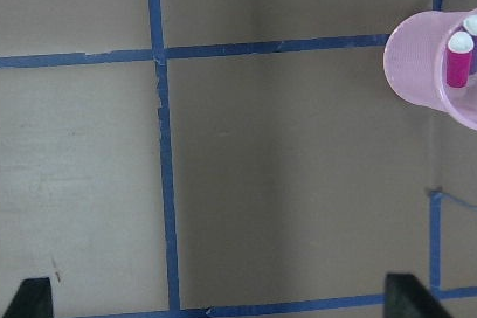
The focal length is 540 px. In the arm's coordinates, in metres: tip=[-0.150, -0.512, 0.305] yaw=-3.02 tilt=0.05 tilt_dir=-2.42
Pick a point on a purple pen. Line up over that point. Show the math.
Purple pen: pixel (475, 25)
Where the gripper would land: (175, 127)
Error right in the image ≈ 0.191 m
Error up in the image ≈ 0.079 m
Image right, in the arm's axes = (cos(yaw), sin(yaw)) = (cos(-3.02), sin(-3.02)) = (-0.993, -0.121)
Image up, in the arm's axes = (-sin(yaw), cos(yaw)) = (0.121, -0.993)
Move = error right * image right + error up * image up = 0.191 * (-0.993, -0.121) + 0.079 * (0.121, -0.993) = (-0.180, -0.102) m
Target = tip + move = (-0.150, -0.512) + (-0.180, -0.102) = (-0.330, -0.614) m
Length of the move = sqrt((-0.180)^2 + (-0.102)^2) = 0.207 m
Lined up before moving (within 0.02 m)? 0.207 >= 0.02, so no
